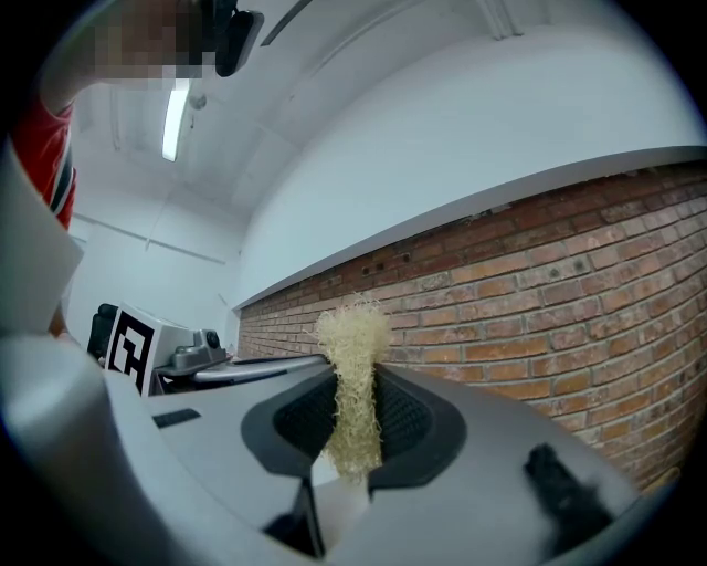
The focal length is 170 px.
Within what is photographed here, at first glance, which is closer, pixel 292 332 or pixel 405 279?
pixel 405 279

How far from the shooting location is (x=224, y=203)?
8.105 feet

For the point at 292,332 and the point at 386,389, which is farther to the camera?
the point at 292,332

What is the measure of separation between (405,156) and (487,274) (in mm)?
546

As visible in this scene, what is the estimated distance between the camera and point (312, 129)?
1.507 metres

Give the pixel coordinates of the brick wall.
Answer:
[574, 287]

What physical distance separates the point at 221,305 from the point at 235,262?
77.1 cm

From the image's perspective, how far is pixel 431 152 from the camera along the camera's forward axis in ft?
1.612

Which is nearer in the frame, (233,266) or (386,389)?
(386,389)

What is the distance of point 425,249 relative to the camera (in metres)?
0.586

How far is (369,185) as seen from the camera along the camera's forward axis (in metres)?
0.671

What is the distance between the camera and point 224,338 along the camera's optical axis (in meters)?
2.055

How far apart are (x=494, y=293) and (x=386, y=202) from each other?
473 millimetres

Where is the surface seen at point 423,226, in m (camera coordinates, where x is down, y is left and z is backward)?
(-0.197, -0.232, -0.531)

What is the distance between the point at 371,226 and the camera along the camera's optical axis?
0.600 metres

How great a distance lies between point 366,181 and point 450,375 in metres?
0.821

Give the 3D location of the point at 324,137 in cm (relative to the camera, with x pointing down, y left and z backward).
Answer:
(-142.7, 30.5, -131.6)

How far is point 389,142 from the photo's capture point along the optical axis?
0.660 meters
